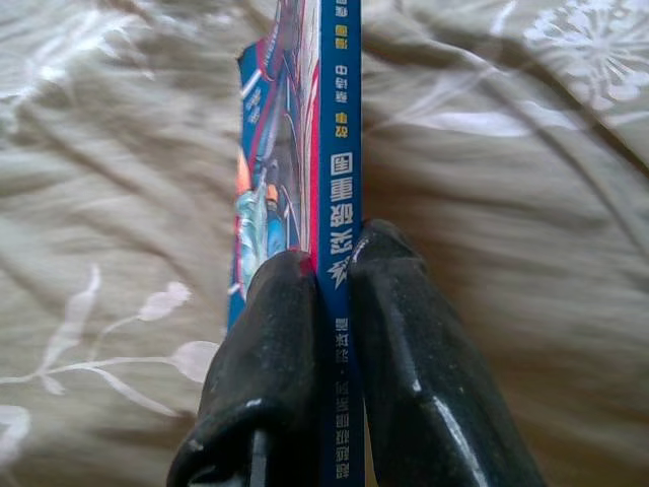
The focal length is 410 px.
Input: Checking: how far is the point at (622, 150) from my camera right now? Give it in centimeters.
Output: ~17.2 centimeters
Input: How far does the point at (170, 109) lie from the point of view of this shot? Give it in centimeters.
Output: ~25.6 centimeters
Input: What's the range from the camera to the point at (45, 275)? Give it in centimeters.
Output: ~26.5 centimeters
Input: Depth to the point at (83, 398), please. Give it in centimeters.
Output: ~23.7 centimeters
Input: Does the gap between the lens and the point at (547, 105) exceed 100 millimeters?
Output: Yes
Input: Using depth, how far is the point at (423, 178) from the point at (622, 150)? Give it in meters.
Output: ~0.084 meters
